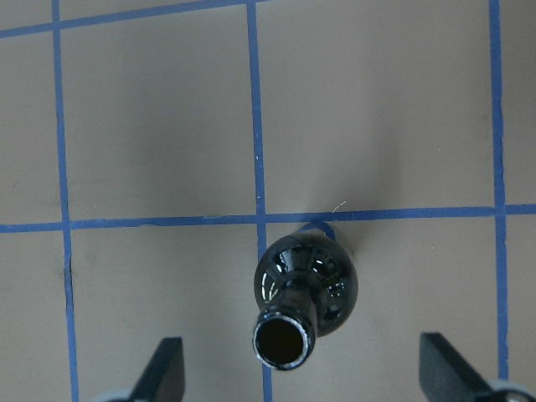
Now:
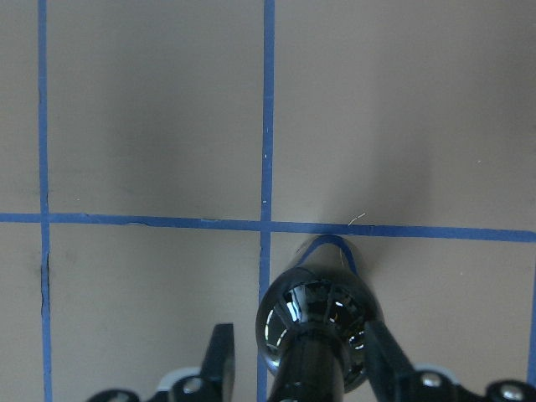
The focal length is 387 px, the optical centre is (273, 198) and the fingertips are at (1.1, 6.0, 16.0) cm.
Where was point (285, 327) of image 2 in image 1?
[274, 280]
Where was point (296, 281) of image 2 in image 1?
[284, 247]
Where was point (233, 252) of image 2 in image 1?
[233, 243]
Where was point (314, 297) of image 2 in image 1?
[298, 257]
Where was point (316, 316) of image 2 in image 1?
[301, 271]
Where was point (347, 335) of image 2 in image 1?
[326, 284]
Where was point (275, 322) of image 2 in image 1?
[267, 281]
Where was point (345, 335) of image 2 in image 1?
[324, 283]
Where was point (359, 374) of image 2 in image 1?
[336, 317]
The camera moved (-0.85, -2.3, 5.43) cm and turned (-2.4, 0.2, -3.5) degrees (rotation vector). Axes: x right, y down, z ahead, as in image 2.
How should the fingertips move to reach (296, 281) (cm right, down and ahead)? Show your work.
In image 1: (284, 247)
Lens distortion: small
Corrected for the turn = (284, 247) rotated by (2.4, -0.2, 3.5) degrees = (280, 231)
Shift in y = 231 - 281 = -50 px
Pixels from centre = 231 - 198 = 33 px
Depth = (focal length · move down - pixels from centre · move ahead) / shift = (387 · (-2.3) - 33 · 5.43) / (-50) = (-890.1 - 179.19) / (-50) = -1069.29 / (-50) = 21.4 cm
Right of the camera = (x - centre x) · depth / focal length = (296 - 273) · 21.4 / 387 = 1.3 cm
Down from the camera = (y - centre y) · depth / focal length = (281 - 198) · 21.4 / 387 = 4.6 cm
From the fingertips = (right, down, depth) - fingertips = (1.3, 4.6, 21.4) - (1.1, 6.0, 16.0) = (0.2, -1.4, 5.4) cm
Between the fingers? no
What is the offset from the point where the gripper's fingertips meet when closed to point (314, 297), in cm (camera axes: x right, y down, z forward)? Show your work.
In image 1: (298, 257)
Lens distortion: small
Corrected for the turn = (298, 257) rotated by (2.4, -0.2, 3.5) degrees = (293, 242)
Shift in y = 242 - 297 = -55 px
Pixels from centre = 242 - 198 = 44 px
Depth = (focal length · move down - pixels from centre · move ahead) / shift = (387 · (-2.3) - 44 · 5.43) / (-55) = (-890.1 - 238.92) / (-55) = -1129.02 / (-55) = 20.5 cm
Right of the camera = (x - centre x) · depth / focal length = (314 - 273) · 20.5 / 387 = 2.2 cm
Down from the camera = (y - centre y) · depth / focal length = (297 - 198) · 20.5 / 387 = 5.2 cm
From the fingertips = (right, down, depth) - fingertips = (2.2, 5.2, 20.5) - (1.1, 6.0, 16.0) = (1.1, -0.8, 4.5) cm
Between the fingers? no
